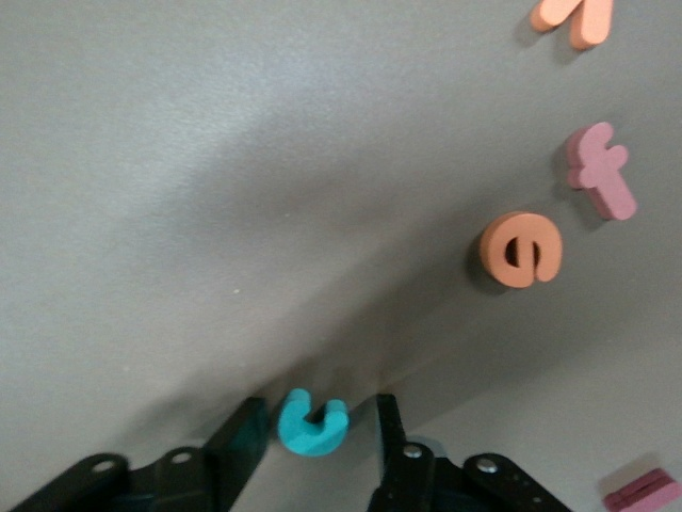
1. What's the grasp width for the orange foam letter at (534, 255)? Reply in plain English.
Somewhere near 2.8 centimeters.
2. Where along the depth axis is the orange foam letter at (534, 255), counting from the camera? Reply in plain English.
The orange foam letter at (534, 255) sits about 14.1 centimeters away.
